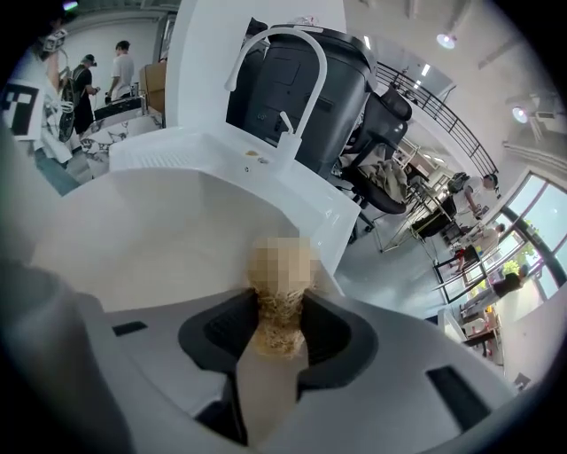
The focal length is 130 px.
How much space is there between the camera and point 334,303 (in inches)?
2.68

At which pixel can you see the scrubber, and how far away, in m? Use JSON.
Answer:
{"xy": [279, 306], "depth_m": 0.084}

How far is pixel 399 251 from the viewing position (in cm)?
130.3

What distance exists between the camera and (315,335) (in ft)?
0.233

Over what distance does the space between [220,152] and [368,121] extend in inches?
40.61

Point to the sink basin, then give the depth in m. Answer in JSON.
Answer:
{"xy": [222, 160], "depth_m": 0.419}

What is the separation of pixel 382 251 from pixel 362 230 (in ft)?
1.019

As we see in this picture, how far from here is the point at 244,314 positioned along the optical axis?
7.6 centimetres

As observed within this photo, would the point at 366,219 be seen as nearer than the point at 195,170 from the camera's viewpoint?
No

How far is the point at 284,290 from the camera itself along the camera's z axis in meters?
0.082

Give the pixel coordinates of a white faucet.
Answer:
(318,90)

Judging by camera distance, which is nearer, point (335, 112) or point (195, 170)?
point (195, 170)

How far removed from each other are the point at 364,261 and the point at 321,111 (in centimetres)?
114.6

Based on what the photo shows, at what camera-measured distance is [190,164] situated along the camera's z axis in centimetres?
35.8

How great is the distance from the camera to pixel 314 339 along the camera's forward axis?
72 millimetres

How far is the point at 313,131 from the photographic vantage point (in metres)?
0.551

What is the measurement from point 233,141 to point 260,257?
51.1cm

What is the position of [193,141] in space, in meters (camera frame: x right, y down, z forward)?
(-0.349, -0.328, 0.429)

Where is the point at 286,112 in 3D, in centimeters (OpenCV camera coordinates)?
(2.7, -54.1, 54.0)

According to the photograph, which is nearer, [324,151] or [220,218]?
[220,218]
